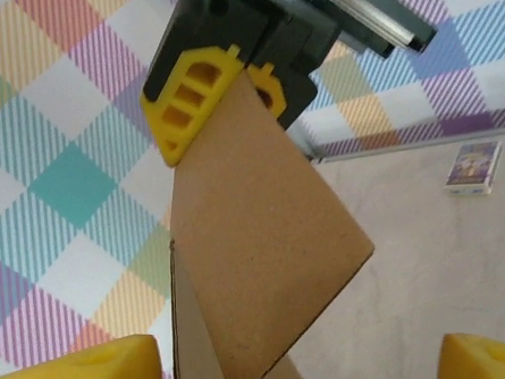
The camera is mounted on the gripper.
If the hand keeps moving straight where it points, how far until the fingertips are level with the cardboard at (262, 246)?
0.016 meters.
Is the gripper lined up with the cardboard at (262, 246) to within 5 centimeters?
Yes.
